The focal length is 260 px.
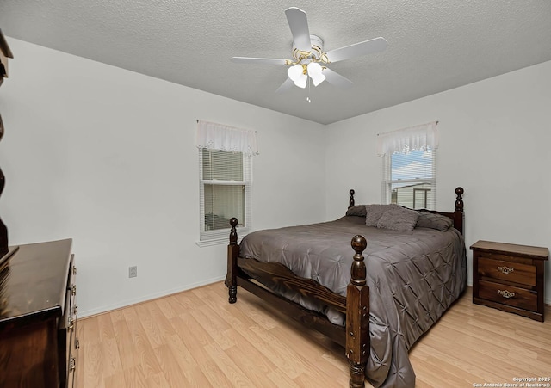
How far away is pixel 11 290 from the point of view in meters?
0.83

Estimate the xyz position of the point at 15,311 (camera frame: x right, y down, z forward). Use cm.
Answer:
(-70, 31, 69)

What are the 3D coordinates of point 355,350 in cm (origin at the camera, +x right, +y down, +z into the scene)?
(48, 93, 153)

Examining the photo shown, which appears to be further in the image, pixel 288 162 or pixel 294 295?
pixel 288 162

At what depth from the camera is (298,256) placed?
2086 mm

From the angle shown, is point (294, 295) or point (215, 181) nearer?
point (294, 295)

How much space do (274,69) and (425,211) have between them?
265 cm

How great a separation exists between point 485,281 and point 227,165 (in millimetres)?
3189

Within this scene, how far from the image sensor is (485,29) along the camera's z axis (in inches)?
78.1

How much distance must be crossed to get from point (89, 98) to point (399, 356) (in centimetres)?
330

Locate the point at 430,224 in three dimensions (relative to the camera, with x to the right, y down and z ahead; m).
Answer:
(1.77, 0.34, 2.93)

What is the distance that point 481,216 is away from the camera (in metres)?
3.01

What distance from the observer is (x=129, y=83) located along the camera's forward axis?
8.84ft

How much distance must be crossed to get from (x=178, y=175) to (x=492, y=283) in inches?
138

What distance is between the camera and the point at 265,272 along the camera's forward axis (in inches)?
91.7

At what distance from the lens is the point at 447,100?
3250 millimetres

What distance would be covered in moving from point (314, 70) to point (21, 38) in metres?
2.43

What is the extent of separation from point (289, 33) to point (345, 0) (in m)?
0.49

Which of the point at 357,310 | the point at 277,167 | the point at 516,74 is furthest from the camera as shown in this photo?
the point at 277,167

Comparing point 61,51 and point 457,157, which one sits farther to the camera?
point 457,157

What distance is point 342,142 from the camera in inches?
177

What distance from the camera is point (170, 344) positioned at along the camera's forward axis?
2018mm

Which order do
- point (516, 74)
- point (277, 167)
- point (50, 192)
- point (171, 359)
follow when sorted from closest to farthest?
point (171, 359) < point (50, 192) < point (516, 74) < point (277, 167)
